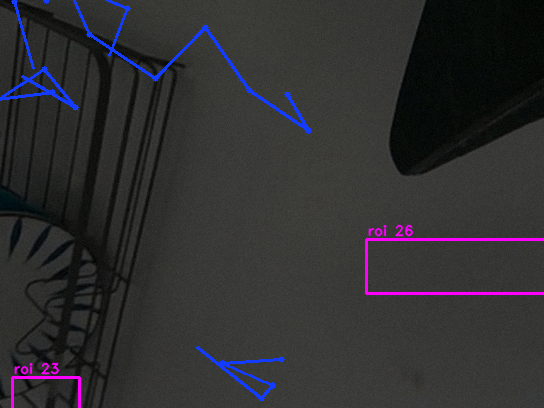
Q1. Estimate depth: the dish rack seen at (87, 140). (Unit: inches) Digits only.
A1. 23.9

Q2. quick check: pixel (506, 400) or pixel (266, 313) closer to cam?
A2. pixel (506, 400)

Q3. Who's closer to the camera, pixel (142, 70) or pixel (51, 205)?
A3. pixel (142, 70)

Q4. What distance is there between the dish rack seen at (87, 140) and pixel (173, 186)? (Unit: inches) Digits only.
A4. 4.3

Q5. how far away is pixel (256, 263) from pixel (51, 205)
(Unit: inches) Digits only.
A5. 9.8

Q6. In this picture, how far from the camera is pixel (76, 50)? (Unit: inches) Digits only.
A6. 23.5

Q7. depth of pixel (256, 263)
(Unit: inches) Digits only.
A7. 20.5

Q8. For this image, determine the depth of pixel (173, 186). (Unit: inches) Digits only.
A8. 22.0

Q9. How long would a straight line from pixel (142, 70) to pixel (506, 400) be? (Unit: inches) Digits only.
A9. 14.5

